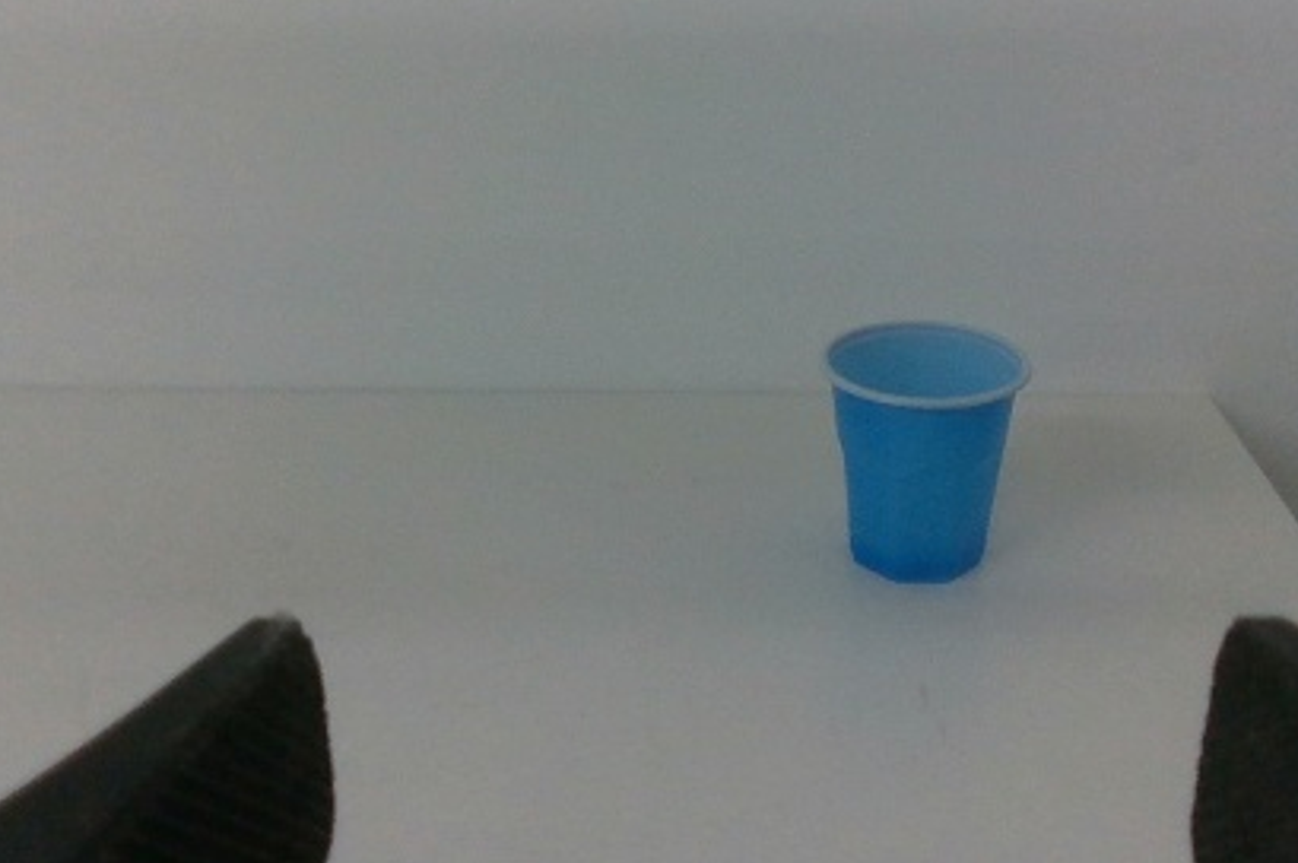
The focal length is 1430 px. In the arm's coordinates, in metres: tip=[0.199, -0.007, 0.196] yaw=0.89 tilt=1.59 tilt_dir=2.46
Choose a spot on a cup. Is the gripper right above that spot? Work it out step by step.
Cup: pixel (925, 448)
Where the gripper would land: below the image
Offset right in the image ~ 0.067 m
Offset up in the image ~ 0.336 m
Image right, in the arm's axes = (cos(yaw), sin(yaw)) = (cos(0.89), sin(0.89)) = (0.629, 0.777)
Image up, in the arm's axes = (-sin(yaw), cos(yaw)) = (-0.777, 0.629)
Move = offset right * image right + offset up * image up = 0.067 * (0.629, 0.777) + 0.336 * (-0.777, 0.629) = (-0.219, 0.263) m
Target = tip + move = (0.199, -0.007) + (-0.219, 0.263) = (-0.020, 0.256) m
Distance to move = sqrt((-0.219)**2 + 0.263**2) = 0.342 m
Lined up (within 0.02 m)? 0.342 >= 0.02, so no
